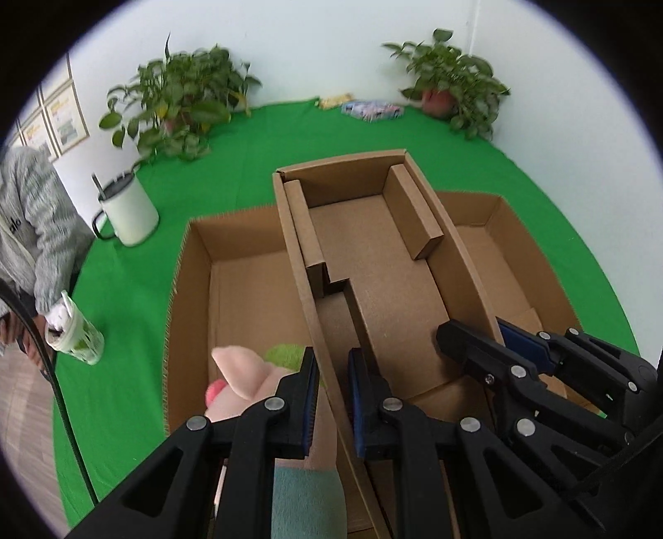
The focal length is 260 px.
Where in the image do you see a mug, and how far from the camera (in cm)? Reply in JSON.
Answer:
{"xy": [129, 212], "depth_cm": 28.8}

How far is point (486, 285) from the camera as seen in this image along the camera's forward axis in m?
0.300

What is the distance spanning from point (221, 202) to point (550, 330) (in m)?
0.541

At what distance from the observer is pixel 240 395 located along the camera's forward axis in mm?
141

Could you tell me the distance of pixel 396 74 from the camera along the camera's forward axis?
0.695 metres

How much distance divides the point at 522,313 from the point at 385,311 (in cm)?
26.7

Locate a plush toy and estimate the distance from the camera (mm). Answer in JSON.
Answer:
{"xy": [240, 386], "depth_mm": 143}

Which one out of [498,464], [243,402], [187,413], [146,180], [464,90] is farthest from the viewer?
[464,90]

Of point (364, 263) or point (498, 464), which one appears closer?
point (498, 464)

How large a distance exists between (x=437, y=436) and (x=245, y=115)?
90.6 centimetres

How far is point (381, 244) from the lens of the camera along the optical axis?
14.9 cm

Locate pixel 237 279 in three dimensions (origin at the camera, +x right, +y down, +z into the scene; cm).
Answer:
(-11.6, -1.1, 29.2)

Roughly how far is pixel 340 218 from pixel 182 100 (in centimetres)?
66.4

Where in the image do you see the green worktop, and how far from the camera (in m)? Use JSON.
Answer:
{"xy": [232, 158], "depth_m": 0.480}

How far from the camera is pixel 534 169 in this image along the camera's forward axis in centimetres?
54.0

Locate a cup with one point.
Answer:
(79, 336)

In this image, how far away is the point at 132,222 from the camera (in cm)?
30.1

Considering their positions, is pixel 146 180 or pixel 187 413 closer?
pixel 187 413

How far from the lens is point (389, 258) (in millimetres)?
146

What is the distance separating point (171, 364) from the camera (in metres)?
0.165

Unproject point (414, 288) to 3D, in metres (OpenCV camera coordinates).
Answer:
(0.046, 0.000, 0.140)
